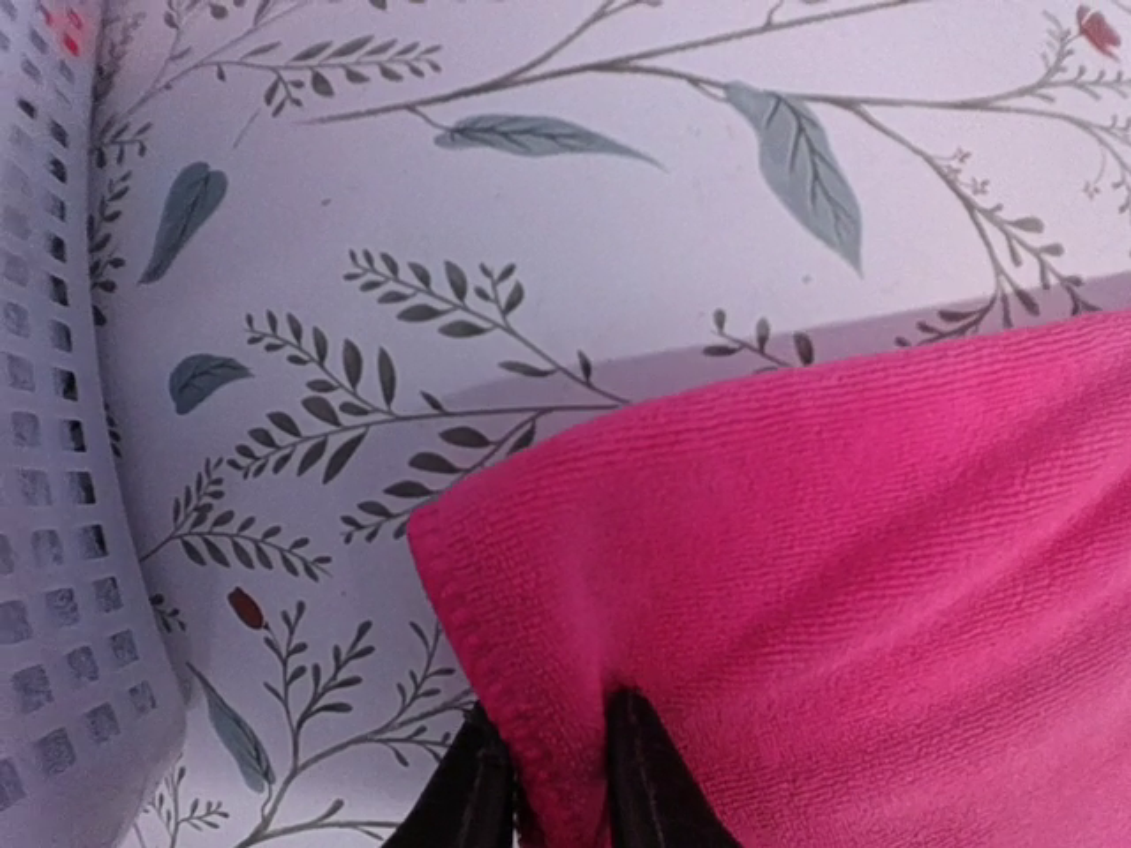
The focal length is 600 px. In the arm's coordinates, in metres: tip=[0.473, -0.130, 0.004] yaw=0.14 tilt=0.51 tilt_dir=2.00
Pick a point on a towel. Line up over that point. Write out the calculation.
Towel: pixel (854, 569)
Spot straight below the gripper: (561, 719)
Gap right in the image ≈ 0.048 m
Gap up in the image ≈ 0.027 m
Image right, in the arm's axes = (cos(yaw), sin(yaw)) = (cos(0.14), sin(0.14)) = (0.990, 0.140)
Image up, in the arm's axes = (-sin(yaw), cos(yaw)) = (-0.140, 0.990)
Move = gap right * image right + gap up * image up = 0.048 * (0.990, 0.140) + 0.027 * (-0.140, 0.990) = (0.044, 0.033) m
New position = tip + move = (0.473, -0.130) + (0.044, 0.033) = (0.517, -0.097) m
Length of the move = sqrt(0.044^2 + 0.033^2) = 0.055 m
Lined up before moving (within 0.02 m)? 0.055 >= 0.02, so no
